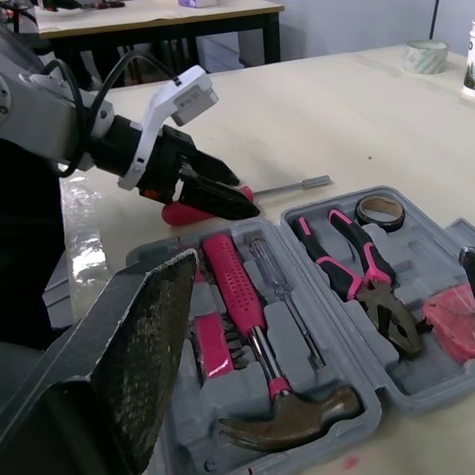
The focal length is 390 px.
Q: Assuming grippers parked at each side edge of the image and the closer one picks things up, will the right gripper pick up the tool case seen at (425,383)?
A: Yes.
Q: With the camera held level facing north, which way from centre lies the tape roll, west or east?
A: East.
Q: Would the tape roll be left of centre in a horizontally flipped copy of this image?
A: Yes.
